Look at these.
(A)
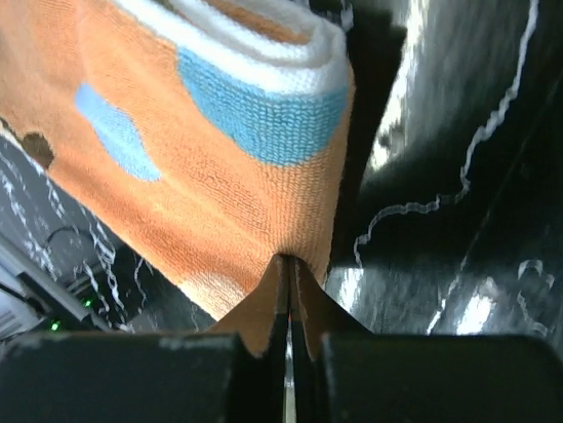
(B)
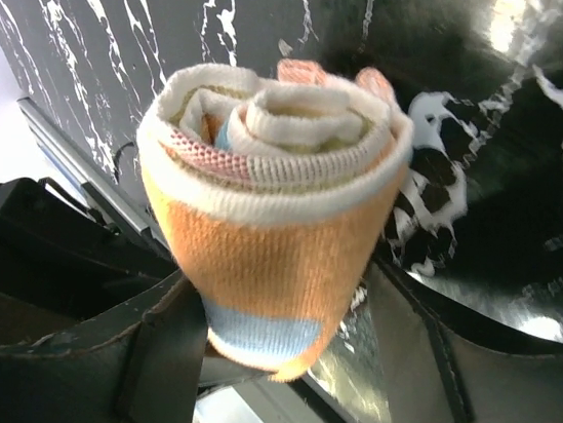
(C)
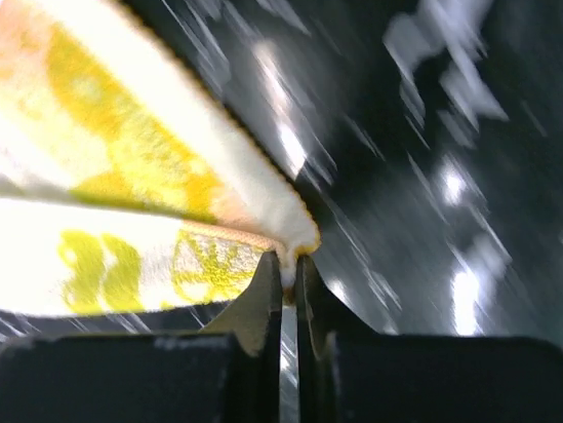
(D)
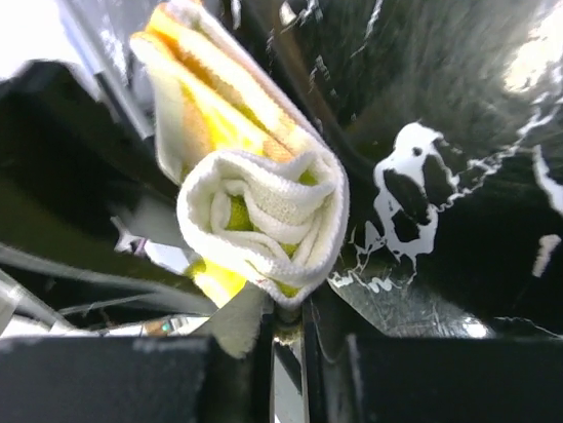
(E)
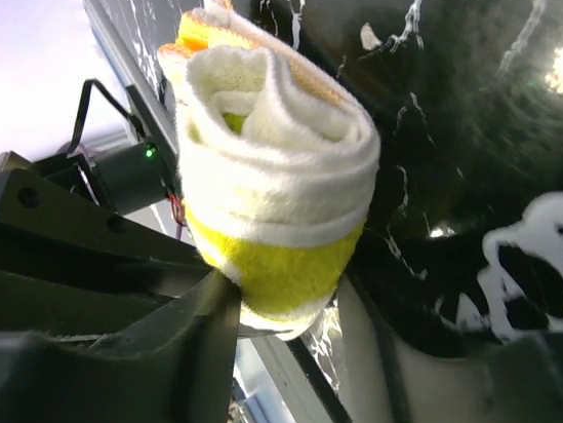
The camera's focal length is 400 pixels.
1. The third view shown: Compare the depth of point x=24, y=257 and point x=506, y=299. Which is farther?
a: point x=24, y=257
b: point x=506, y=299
a
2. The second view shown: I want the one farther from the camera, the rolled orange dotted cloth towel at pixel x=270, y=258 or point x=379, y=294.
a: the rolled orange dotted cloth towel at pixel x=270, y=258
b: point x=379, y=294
b
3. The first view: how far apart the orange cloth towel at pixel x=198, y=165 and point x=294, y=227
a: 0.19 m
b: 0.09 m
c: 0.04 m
c
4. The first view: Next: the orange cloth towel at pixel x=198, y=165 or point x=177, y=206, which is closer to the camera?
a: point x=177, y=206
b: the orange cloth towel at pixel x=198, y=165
b
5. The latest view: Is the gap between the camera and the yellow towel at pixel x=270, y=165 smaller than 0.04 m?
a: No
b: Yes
a
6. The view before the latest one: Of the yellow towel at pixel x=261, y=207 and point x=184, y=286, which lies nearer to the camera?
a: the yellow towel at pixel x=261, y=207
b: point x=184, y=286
a
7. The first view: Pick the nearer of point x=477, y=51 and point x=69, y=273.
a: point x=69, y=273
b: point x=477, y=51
b
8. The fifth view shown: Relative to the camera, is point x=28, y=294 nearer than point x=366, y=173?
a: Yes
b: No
b
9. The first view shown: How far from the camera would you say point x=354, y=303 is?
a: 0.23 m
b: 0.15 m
b
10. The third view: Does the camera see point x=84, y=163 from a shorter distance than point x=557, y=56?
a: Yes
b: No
b
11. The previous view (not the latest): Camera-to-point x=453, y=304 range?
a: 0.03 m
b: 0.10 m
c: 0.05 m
b
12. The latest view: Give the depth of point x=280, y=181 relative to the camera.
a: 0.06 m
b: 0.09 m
b
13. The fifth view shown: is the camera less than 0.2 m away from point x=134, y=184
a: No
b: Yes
a
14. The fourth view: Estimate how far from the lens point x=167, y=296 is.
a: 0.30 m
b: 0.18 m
b
